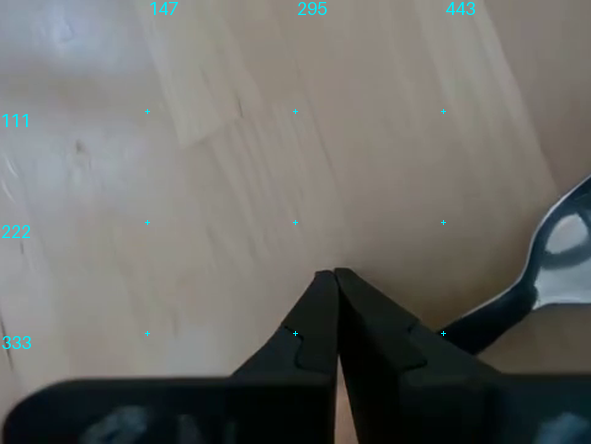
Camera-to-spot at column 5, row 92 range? It's 12.8 centimeters away.
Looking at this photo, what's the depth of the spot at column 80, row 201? It's about 12.4 centimeters away.
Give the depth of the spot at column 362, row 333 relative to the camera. About 7.5 centimeters from the camera.
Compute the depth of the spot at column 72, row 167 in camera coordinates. About 12.3 centimeters.
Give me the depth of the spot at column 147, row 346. The depth is 12.1 centimeters.
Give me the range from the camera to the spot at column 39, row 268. The spot at column 39, row 268 sits about 13.6 centimeters away.
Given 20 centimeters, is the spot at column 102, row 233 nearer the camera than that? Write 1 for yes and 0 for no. 1
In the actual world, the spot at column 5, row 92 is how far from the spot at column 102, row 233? 5.7 centimeters
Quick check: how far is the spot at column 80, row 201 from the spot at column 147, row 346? Roughly 4.9 centimeters in a straight line.
